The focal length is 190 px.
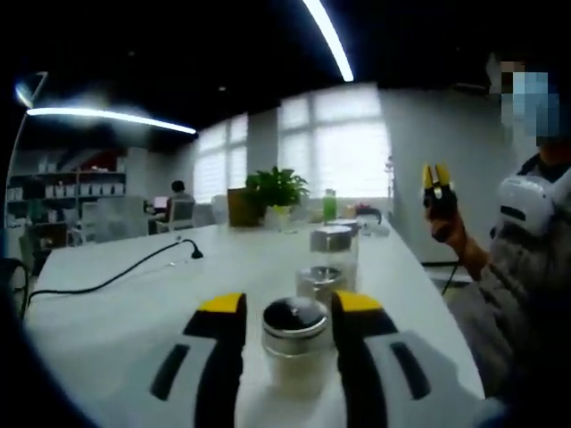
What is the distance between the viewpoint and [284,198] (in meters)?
1.105

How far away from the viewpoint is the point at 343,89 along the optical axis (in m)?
2.365

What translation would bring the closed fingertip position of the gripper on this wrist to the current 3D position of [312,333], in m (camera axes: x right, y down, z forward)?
(0.016, 0.022, -0.030)

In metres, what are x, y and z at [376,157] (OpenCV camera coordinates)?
(1.173, -0.738, 2.266)

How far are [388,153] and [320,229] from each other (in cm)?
246.3

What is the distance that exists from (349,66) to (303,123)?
120.6cm

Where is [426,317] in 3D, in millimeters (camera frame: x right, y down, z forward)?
(188, 146, 174)

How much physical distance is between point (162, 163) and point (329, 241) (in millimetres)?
5838

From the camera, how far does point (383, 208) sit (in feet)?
7.494

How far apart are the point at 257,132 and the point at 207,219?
1796mm

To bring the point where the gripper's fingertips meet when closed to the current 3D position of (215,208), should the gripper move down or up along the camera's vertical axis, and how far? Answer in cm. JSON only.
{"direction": "up", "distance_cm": 7.6}

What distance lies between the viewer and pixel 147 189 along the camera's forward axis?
3930mm

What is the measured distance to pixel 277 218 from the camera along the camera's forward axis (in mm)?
1016

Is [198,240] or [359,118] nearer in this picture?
[198,240]

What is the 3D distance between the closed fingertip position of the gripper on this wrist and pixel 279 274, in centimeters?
29.0

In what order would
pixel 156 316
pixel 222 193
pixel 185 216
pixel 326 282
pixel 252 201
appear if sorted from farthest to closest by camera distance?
1. pixel 222 193
2. pixel 185 216
3. pixel 252 201
4. pixel 156 316
5. pixel 326 282

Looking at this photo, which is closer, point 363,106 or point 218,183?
point 363,106

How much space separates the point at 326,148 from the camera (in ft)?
8.531

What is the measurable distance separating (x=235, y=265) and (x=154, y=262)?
250mm

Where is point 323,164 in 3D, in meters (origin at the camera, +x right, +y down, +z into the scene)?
(0.482, -0.691, 2.641)

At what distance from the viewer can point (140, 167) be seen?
12.224ft

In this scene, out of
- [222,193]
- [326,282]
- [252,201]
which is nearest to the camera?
[326,282]

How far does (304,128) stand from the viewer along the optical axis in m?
2.731

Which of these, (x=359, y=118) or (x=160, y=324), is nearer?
(x=160, y=324)

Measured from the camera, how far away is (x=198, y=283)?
330 mm

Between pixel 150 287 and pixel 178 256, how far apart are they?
238 mm

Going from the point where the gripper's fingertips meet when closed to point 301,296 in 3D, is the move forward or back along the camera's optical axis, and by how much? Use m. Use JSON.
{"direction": "forward", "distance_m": 0.044}
